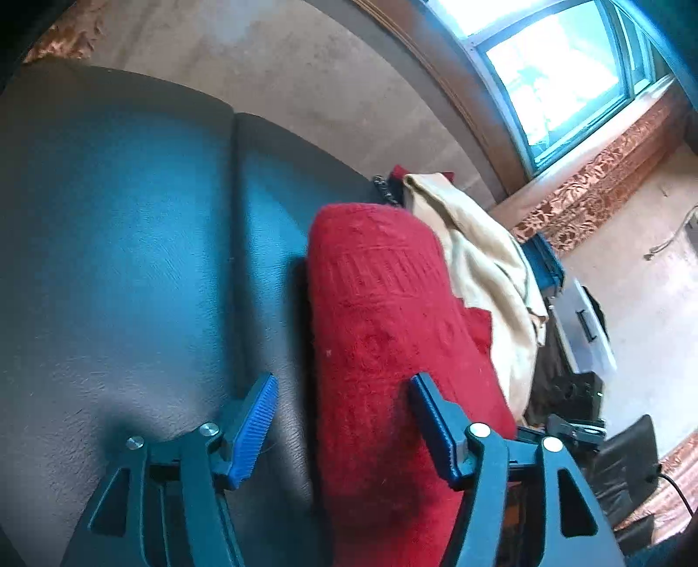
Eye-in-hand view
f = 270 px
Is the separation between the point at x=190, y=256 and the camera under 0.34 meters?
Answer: yes
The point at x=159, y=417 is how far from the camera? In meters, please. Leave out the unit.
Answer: 0.087
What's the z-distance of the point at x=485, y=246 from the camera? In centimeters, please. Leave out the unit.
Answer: 44.0
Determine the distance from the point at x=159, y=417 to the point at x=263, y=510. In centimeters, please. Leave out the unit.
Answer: 6.4
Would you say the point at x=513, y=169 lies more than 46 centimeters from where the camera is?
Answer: yes
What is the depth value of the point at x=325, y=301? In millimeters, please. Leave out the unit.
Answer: 149
